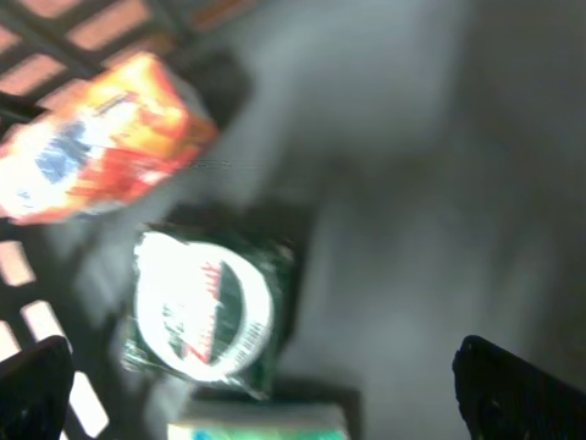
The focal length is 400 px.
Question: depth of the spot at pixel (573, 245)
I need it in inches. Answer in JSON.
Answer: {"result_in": 7.1}

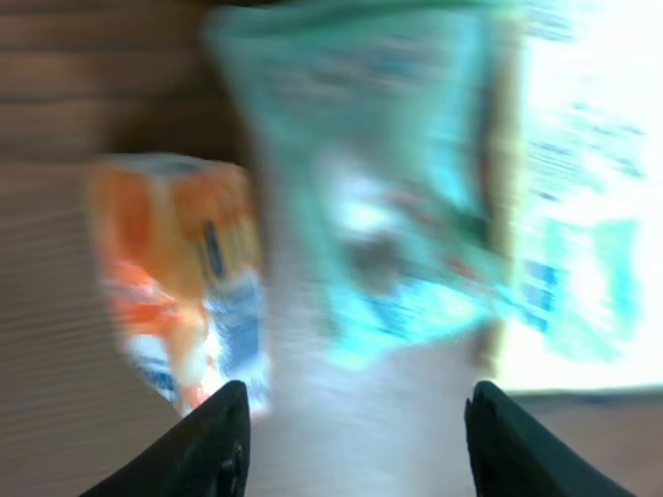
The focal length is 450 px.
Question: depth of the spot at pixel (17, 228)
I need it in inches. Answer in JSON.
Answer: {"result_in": 6.1}

